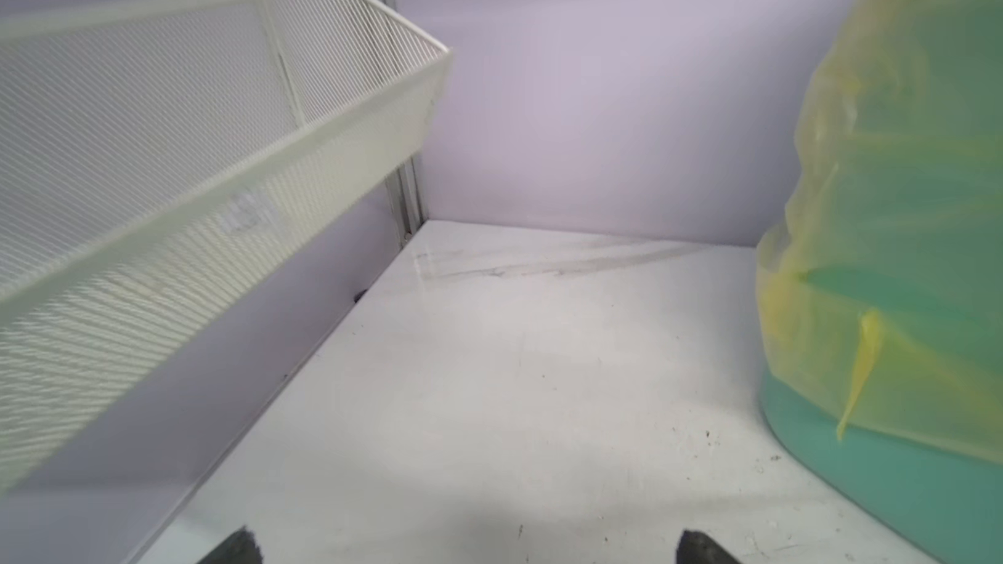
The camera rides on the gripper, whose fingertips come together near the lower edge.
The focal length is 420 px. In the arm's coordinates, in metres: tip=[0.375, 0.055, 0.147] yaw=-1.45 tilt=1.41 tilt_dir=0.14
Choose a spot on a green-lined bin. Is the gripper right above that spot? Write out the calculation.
Green-lined bin: pixel (946, 213)
Going straight down, the gripper lands: below the image
Gap right in the image ≈ 0.149 m
Gap up in the image ≈ 0.071 m
Image right, in the arm's axes = (cos(yaw), sin(yaw)) = (cos(-1.45), sin(-1.45)) = (0.121, -0.993)
Image up, in the arm's axes = (-sin(yaw), cos(yaw)) = (0.993, 0.121)
Move = gap right × image right + gap up × image up = 0.149 × (0.121, -0.993) + 0.071 × (0.993, 0.121) = (0.089, -0.139) m
Target = tip + move = (0.375, 0.055) + (0.089, -0.139) = (0.464, -0.084) m
Length of the move = √(0.089² + (-0.139)²) = 0.165 m
Lined up (within 0.02 m)? 0.165 ≥ 0.02, so no
